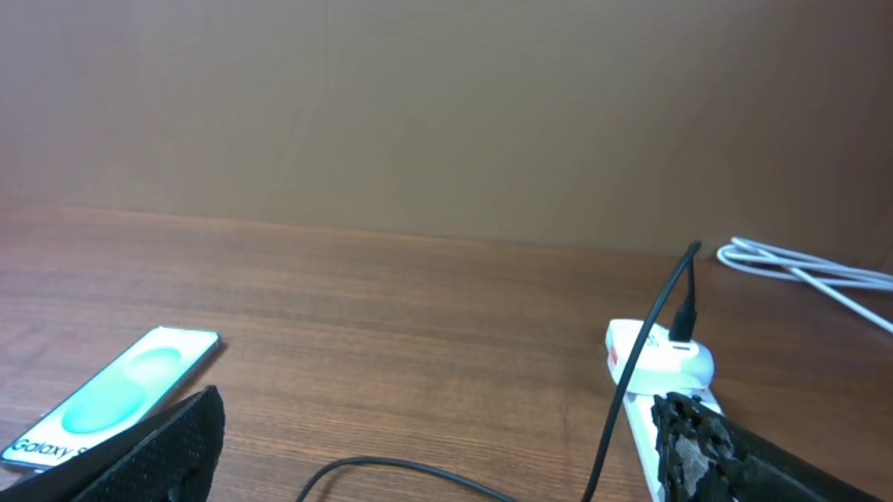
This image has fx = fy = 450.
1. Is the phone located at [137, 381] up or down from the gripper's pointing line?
down
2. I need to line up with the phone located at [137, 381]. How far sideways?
left by 23.7 cm
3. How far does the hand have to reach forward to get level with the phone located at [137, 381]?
19.9 cm
